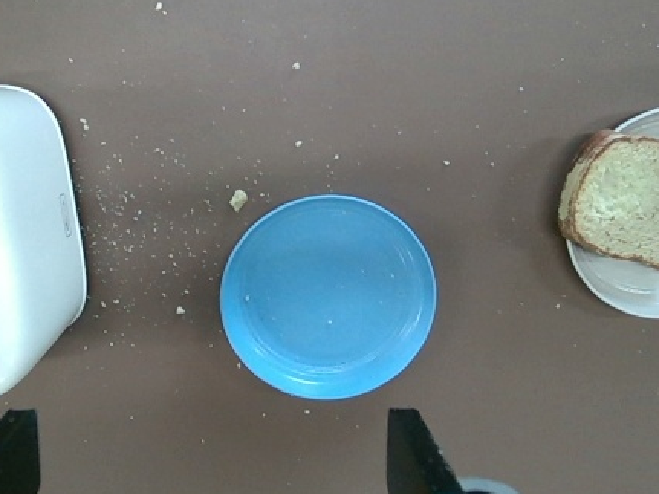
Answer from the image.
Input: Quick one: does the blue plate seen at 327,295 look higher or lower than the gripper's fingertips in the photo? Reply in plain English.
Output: In the photo, the blue plate seen at 327,295 appears higher than the gripper's fingertips.
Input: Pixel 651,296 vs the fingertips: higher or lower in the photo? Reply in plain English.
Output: Pixel 651,296 is higher in the photo.
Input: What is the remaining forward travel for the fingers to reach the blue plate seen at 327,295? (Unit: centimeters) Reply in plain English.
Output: In the pointing direction, the distance still to close between the jaws and the blue plate seen at 327,295 is 39.3 centimeters.
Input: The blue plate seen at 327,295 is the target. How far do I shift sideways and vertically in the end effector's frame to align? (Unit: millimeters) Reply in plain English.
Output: To center the blue plate seen at 327,295 on the tool axis, the gripper moves 81 millimeters right and 65 millimeters down.
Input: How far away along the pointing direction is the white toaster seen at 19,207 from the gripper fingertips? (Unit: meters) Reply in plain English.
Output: The forward offset of the white toaster seen at 19,207 from the gripper's fingertips along the gripper's axis is 0.258 meters.
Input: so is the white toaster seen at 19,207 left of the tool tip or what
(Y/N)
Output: Y.
